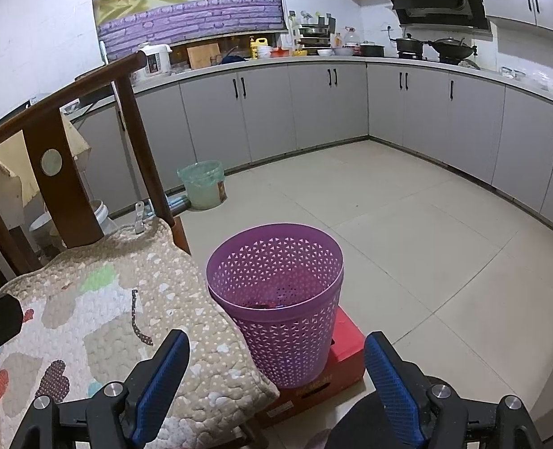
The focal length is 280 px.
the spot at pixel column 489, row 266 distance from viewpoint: 88.1cm.
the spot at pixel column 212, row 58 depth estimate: 189.5cm.
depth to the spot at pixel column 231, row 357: 26.2cm.
